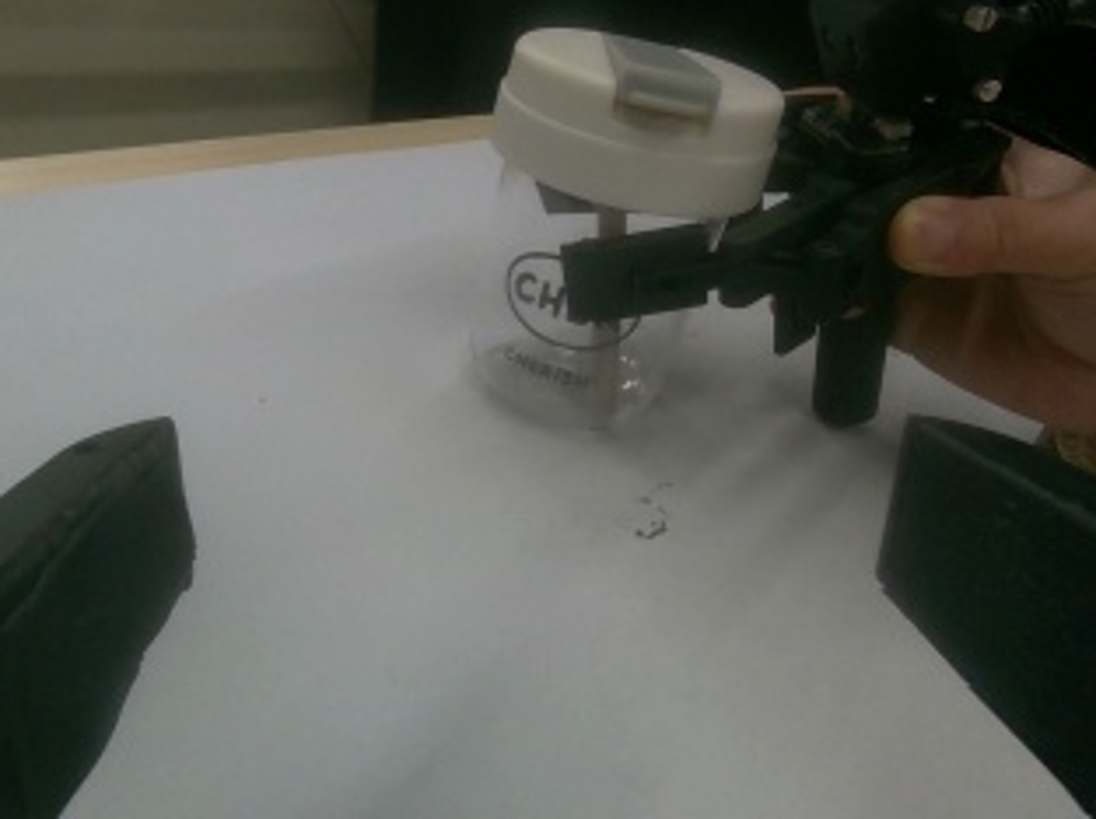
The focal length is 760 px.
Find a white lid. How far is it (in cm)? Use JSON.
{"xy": [635, 124], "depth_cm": 19.1}
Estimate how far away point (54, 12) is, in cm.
132.5
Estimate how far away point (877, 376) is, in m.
0.27
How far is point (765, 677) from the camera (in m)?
0.19
